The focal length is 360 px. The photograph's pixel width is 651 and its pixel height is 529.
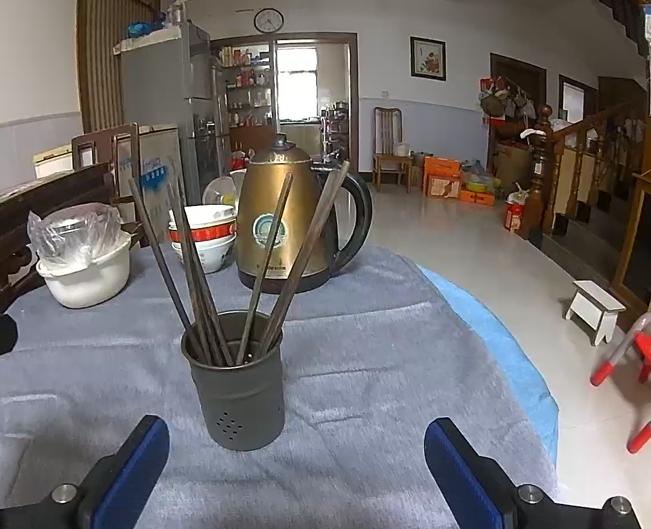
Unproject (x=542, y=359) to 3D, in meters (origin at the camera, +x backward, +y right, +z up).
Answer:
(-1.324, 0.963, -0.375)

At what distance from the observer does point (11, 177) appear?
1.332 meters

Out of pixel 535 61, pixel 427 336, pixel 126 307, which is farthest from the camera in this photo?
pixel 535 61

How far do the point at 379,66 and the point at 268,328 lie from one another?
4632 millimetres

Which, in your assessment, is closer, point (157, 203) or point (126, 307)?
point (126, 307)

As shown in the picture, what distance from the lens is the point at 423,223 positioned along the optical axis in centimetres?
302.3

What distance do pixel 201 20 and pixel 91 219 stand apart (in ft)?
14.926

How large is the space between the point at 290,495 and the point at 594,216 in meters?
3.263

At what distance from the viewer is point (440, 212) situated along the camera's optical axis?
3.385m

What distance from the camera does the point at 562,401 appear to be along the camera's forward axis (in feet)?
3.561

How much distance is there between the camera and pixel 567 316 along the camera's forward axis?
1614mm

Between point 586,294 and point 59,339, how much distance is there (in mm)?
2046

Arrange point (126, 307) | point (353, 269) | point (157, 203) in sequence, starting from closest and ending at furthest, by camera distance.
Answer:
point (126, 307) < point (353, 269) < point (157, 203)

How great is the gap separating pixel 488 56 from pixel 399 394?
203.40 inches

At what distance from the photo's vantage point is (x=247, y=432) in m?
0.262

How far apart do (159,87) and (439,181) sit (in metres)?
3.052

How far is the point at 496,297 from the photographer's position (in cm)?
182.9

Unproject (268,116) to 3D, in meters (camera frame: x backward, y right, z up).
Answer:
(-4.365, -0.694, 1.961)

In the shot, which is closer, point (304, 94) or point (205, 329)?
point (205, 329)

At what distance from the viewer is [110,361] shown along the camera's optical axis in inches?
14.62

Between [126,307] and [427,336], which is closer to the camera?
[427,336]

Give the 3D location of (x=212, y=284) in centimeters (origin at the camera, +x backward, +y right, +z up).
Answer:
(-56.9, -18.6, -3.0)

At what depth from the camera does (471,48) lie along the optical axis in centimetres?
388.7
